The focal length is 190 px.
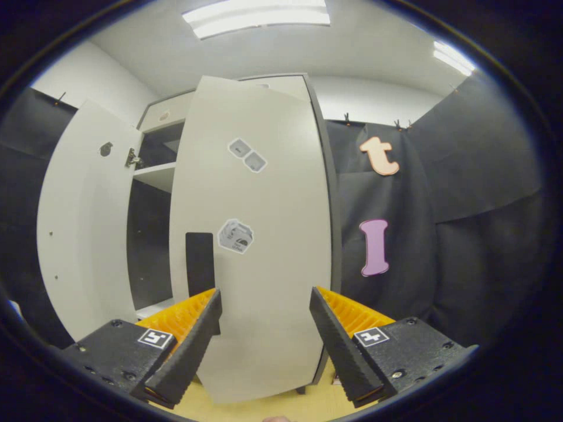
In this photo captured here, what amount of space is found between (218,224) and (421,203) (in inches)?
40.68

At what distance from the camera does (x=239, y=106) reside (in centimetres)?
30.0

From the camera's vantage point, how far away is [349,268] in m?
0.784

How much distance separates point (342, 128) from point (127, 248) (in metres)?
1.240

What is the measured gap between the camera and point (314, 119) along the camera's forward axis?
35.9 centimetres

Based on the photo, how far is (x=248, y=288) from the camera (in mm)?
262

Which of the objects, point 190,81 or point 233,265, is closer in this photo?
point 233,265

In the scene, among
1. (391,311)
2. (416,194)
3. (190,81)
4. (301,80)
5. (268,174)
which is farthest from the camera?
(190,81)

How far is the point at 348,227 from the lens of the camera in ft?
2.726

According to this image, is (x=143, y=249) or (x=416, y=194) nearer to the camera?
(x=143, y=249)

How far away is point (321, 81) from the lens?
1222mm

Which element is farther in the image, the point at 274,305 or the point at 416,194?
the point at 416,194

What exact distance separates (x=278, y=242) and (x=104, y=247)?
0.396 meters

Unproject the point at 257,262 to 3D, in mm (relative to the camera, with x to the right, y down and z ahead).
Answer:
(-35, 88, 272)

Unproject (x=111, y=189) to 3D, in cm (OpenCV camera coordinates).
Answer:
(-40.2, -6.3, 30.6)

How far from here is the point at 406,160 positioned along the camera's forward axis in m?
0.905

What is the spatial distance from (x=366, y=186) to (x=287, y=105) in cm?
68.0

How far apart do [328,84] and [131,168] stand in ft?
5.248

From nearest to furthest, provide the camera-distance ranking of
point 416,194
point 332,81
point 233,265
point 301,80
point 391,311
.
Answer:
point 233,265, point 301,80, point 391,311, point 416,194, point 332,81

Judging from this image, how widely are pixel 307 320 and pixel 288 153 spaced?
1.104 feet

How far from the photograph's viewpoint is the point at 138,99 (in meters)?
1.146

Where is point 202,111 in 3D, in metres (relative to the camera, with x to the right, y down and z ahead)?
(-0.137, -0.207, 0.271)

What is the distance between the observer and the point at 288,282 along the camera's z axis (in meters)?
0.281
